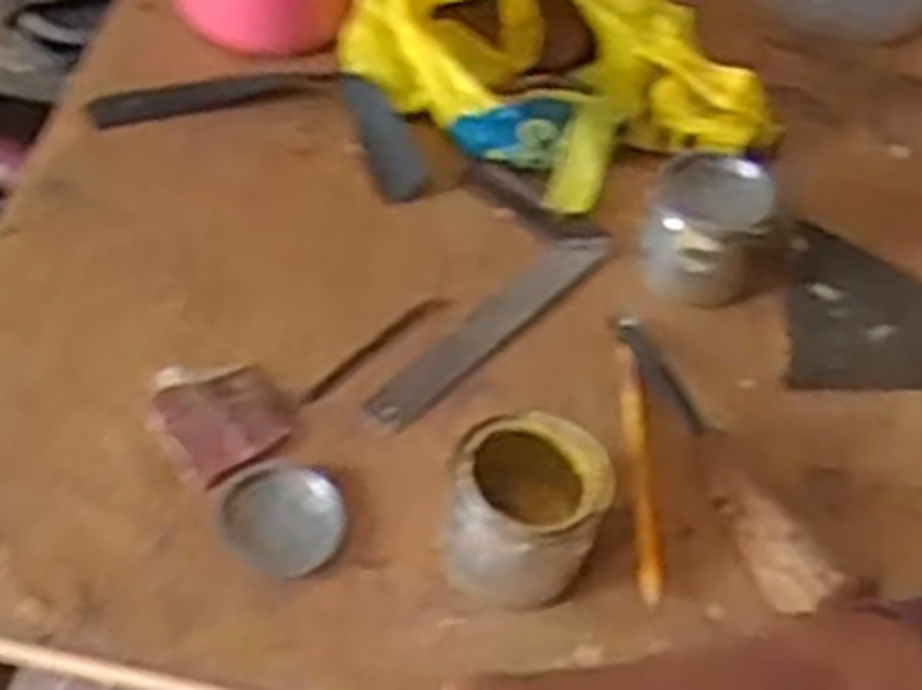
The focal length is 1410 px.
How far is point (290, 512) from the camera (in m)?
0.70
